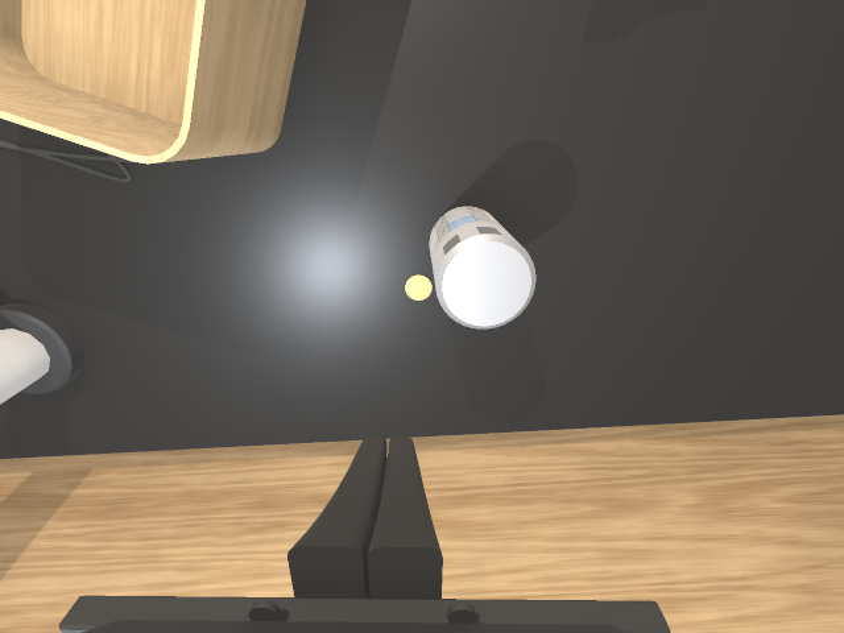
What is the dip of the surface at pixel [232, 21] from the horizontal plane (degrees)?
90

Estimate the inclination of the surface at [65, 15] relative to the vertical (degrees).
90

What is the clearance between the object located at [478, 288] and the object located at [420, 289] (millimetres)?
15

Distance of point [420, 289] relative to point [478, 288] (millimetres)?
132

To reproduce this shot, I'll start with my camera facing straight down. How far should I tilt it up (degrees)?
23

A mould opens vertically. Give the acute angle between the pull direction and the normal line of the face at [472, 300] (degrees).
0

